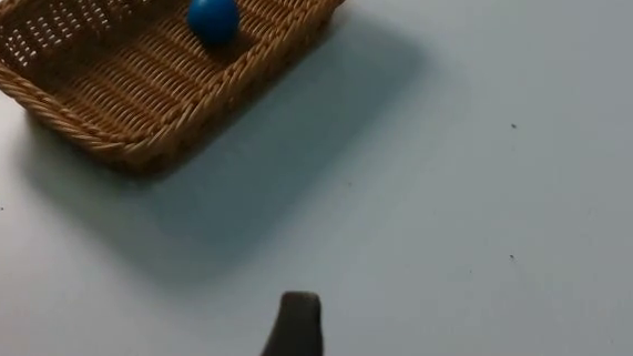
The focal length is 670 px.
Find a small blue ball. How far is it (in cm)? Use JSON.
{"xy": [213, 14], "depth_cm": 54.2}
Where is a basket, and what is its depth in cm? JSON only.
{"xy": [92, 46], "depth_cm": 56.9}
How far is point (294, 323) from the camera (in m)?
0.103
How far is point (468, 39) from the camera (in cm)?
59.2
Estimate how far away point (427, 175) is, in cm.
49.0
